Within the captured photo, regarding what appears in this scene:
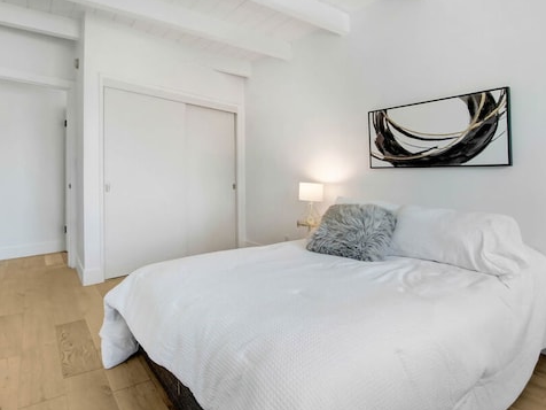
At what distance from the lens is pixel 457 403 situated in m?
1.12

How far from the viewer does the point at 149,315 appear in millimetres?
1411

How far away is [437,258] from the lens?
1.90m

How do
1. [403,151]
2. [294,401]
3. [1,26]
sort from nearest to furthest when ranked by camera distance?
[294,401], [403,151], [1,26]

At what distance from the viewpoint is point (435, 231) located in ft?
6.42

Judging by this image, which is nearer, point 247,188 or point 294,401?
point 294,401

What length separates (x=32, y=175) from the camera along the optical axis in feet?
13.2

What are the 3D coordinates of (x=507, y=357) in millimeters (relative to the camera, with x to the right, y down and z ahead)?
(948, 620, 1382)

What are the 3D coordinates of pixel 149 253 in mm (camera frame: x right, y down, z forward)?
(-1334, 519, 3477)

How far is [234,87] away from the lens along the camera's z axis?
4.08m

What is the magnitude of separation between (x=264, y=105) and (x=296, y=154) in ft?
2.68

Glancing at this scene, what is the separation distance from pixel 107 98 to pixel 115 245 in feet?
4.70

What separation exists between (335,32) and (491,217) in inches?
78.3

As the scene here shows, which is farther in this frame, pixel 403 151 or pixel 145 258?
pixel 145 258

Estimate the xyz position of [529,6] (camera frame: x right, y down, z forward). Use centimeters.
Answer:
(147, -114, 200)

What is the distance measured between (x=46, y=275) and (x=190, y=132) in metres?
2.15

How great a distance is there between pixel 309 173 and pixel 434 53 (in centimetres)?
147

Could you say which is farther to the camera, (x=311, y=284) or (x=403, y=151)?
(x=403, y=151)

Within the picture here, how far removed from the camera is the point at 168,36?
10.9ft

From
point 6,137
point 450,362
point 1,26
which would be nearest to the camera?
point 450,362

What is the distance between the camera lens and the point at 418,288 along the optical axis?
1458mm

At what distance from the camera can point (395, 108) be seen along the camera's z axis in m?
2.60

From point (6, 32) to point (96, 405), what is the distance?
350cm
